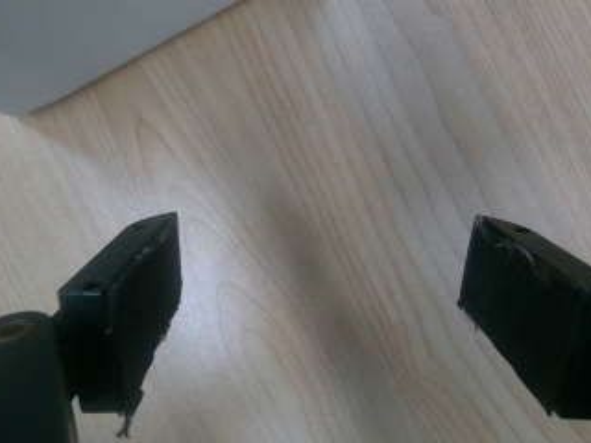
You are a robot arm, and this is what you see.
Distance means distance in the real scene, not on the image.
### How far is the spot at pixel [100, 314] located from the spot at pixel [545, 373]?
Approximately 79 millimetres.

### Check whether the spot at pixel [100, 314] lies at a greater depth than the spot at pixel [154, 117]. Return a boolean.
false

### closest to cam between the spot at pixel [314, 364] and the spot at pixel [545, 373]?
It's the spot at pixel [545, 373].

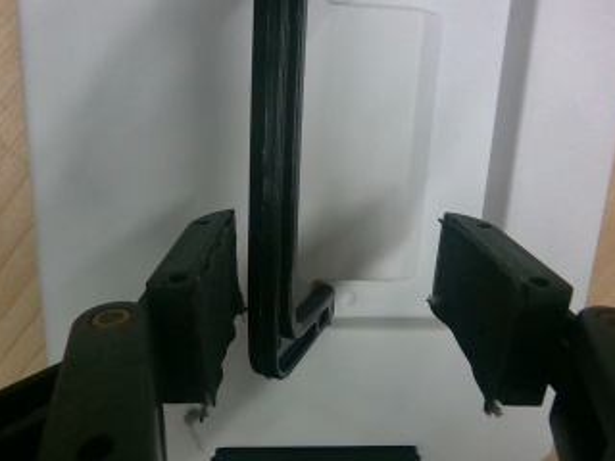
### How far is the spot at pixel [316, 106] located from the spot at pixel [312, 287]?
Approximately 57 millimetres.

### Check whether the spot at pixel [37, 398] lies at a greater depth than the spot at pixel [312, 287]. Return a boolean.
false

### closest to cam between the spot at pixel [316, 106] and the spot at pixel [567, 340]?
It's the spot at pixel [567, 340].

